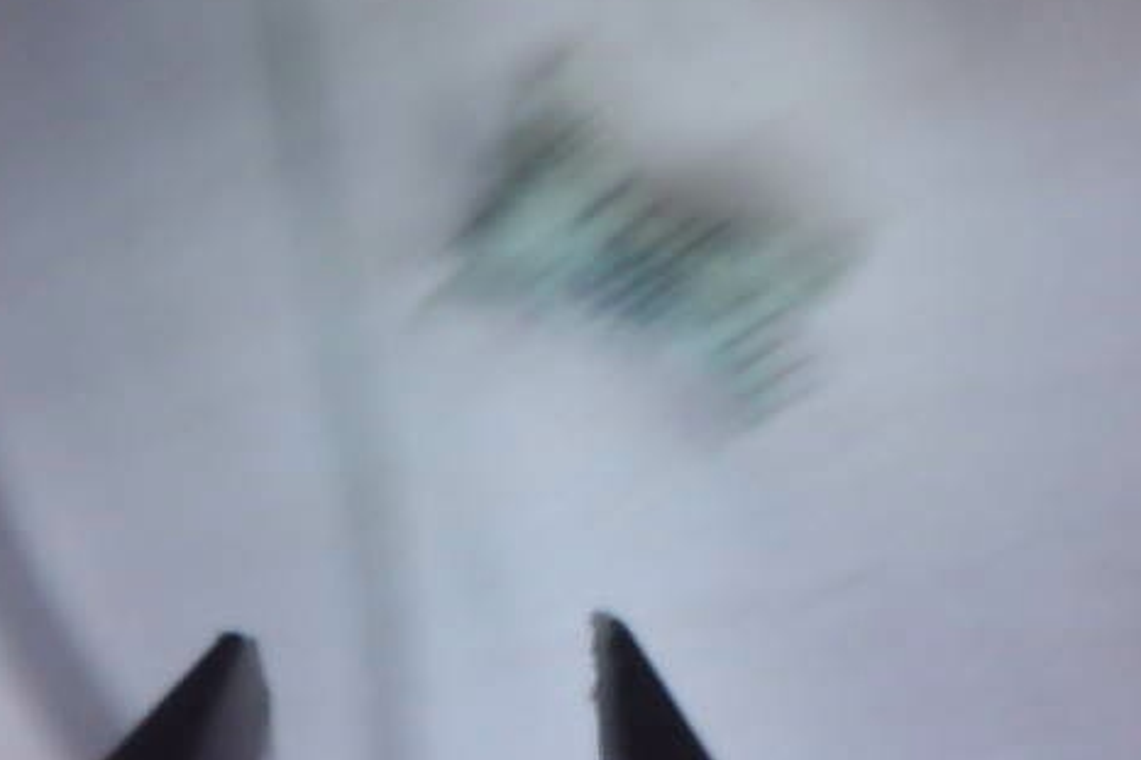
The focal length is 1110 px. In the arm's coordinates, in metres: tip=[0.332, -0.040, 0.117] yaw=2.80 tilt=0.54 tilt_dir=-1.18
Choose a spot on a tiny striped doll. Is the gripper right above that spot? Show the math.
Tiny striped doll: at (643, 267)
Where the gripper would land: (688, 405)
Offset right in the picture ≈ -0.008 m
Offset up in the picture ≈ 0.022 m
Picture right, in the arm's axes = (cos(yaw), sin(yaw)) = (cos(2.80), sin(2.80)) = (-0.942, 0.335)
Picture up, in the arm's axes = (-sin(yaw), cos(yaw)) = (-0.335, -0.942)
Move = offset right · picture right + offset up · picture up = -0.008 · (-0.942, 0.335) + 0.022 · (-0.335, -0.942) = (0.000, -0.023) m
New position = tip + move = (0.332, -0.040) + (0.000, -0.023) = (0.332, -0.063) m
Distance to move = √(0.000² + (-0.023)²) = 0.023 m
Lined up (within 0.02 m)? 0.023 ≥ 0.02, so no
